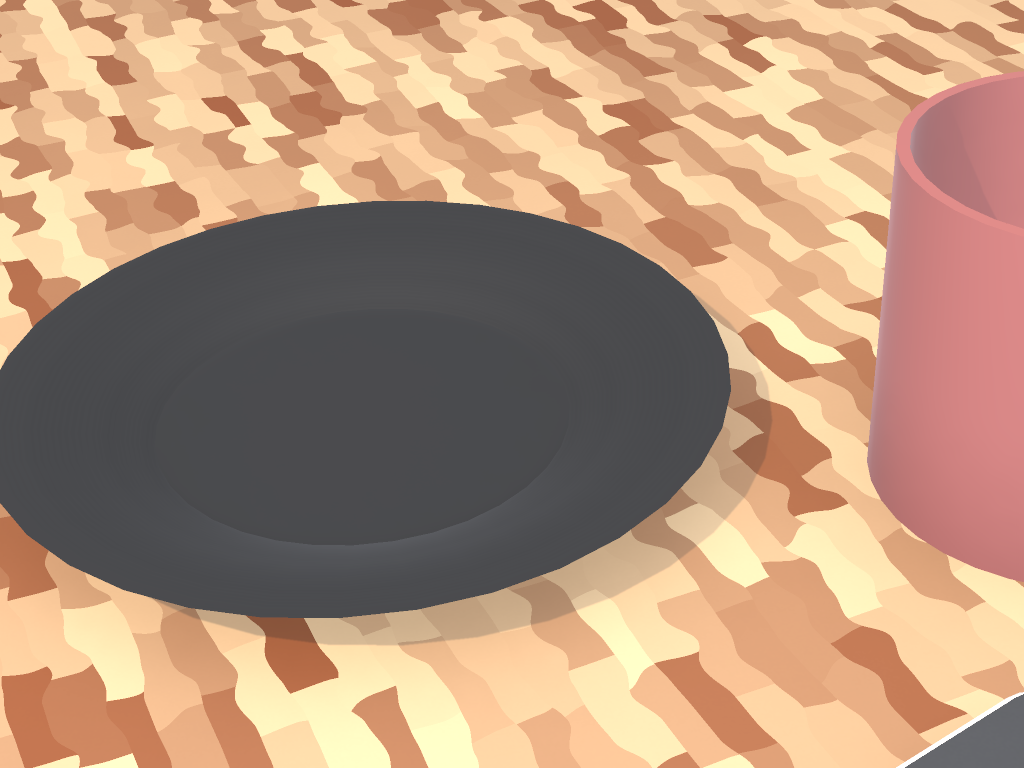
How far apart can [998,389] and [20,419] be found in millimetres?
232

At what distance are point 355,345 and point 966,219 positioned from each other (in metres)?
0.181

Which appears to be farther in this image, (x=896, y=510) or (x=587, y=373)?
(x=587, y=373)

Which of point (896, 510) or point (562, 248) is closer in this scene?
point (896, 510)

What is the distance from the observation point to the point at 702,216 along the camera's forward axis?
531 millimetres

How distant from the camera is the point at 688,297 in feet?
1.502

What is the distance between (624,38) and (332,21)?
116mm

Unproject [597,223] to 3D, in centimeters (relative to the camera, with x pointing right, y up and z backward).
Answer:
(2.6, 4.9, -53.0)

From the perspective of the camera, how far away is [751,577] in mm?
388

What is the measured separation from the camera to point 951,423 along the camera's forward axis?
37.5cm

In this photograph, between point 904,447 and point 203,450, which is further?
point 203,450

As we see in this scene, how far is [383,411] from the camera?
1.450 ft

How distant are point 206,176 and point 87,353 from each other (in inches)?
5.08

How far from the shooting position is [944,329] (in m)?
0.366

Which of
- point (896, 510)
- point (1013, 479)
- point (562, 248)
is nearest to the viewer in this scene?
point (1013, 479)

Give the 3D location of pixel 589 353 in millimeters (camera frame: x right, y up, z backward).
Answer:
(20, 8, -454)

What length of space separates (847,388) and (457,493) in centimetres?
11.0

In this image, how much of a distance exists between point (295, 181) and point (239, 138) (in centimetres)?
4.1

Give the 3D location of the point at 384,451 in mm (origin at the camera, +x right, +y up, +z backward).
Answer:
(-32, -17, -427)

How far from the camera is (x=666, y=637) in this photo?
37.3 cm

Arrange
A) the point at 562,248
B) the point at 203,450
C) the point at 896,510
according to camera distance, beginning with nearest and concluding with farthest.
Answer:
the point at 896,510
the point at 203,450
the point at 562,248

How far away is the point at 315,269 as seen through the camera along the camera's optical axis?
0.492 m

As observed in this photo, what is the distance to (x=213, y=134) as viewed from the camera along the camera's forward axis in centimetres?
59.5
